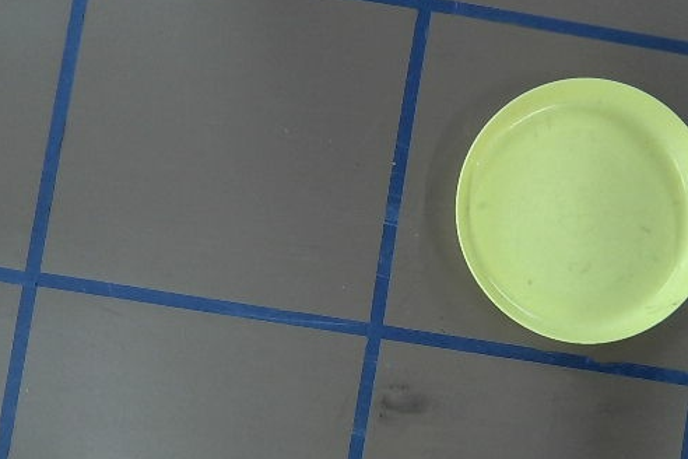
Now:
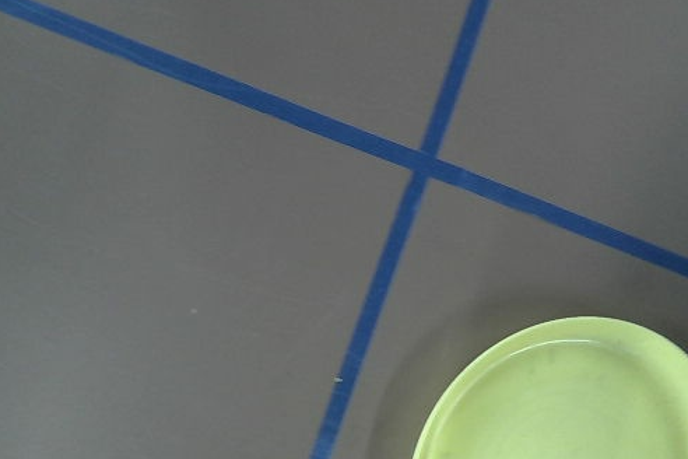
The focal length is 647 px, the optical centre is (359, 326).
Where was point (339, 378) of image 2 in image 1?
[394, 162]
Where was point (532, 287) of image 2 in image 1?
[524, 75]
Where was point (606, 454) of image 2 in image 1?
[608, 188]
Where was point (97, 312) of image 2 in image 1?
[223, 143]
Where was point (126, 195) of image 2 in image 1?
[230, 62]
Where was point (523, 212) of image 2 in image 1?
[507, 23]
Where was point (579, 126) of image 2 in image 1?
out of view
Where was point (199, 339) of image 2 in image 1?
[293, 150]
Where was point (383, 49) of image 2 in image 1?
out of view
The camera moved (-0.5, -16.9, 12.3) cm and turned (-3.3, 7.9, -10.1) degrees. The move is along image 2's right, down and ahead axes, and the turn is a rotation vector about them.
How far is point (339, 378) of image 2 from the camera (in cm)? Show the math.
In image 1: (394, 162)
Lens distortion: small
Without the rotation = (394, 162) rotated by (3.3, -7.9, 10.1) degrees = (337, 123)
Disparity in y = 123 - 378 = -255 px
Pixels from centre = 123 - 326 = -203 px
Depth = (focal length · move down - pixels from centre · move ahead) / disparity = (647 · (-16.9) - (-203) · 12.3) / (-255) = (-10934.3 - (-2496.9)) / (-255) = -8437.4 / (-255) = 33.1 cm
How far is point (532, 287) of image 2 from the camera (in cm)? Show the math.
In image 1: (524, 75)
Lens distortion: small
Without the rotation = (524, 75) rotated by (3.3, -7.9, 10.1) degrees = (479, 65)
Disparity in y = 65 - 287 = -222 px
Pixels from centre = 65 - 326 = -261 px
Depth = (focal length · move down - pixels from centre · move ahead) / disparity = (647 · (-16.9) - (-261) · 12.3) / (-222) = (-10934.3 - (-3210.3)) / (-222) = -7724 / (-222) = 34.8 cm
